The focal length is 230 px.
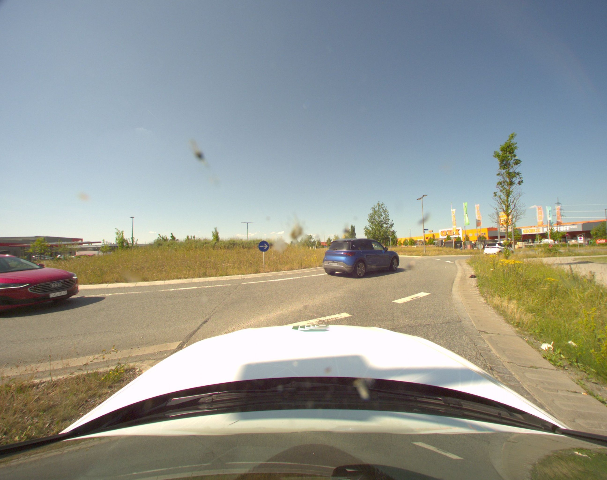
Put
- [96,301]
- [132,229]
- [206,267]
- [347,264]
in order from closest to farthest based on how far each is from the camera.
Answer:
[96,301]
[347,264]
[206,267]
[132,229]

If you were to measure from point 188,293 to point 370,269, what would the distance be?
23.0 feet

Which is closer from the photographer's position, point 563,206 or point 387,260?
point 387,260

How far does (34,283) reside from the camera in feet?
19.0

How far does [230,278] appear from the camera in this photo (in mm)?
9878

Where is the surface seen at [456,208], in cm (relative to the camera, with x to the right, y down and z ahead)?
(2819, -561, 4319)

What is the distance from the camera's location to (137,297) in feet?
22.0

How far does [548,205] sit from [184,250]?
2921 inches

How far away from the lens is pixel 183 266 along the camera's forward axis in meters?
12.4

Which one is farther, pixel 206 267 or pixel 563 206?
pixel 563 206

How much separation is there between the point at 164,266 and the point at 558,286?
15.5m

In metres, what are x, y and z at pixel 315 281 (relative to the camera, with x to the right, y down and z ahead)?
(0.30, 1.60, 8.65)

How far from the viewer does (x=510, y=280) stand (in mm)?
6413

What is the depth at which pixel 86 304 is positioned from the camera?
20.1ft

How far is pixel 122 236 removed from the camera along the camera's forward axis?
46079 millimetres

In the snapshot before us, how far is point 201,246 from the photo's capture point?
1665 centimetres

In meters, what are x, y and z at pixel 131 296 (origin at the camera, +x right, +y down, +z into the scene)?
(-5.35, 1.73, 6.90)

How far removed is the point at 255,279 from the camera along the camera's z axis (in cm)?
944

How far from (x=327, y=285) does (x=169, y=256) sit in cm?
1110

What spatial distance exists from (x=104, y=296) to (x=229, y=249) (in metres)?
8.93

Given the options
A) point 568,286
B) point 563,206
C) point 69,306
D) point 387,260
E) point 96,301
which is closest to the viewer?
point 568,286

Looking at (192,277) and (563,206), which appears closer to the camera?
(192,277)

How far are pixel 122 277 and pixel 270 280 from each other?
6.30m
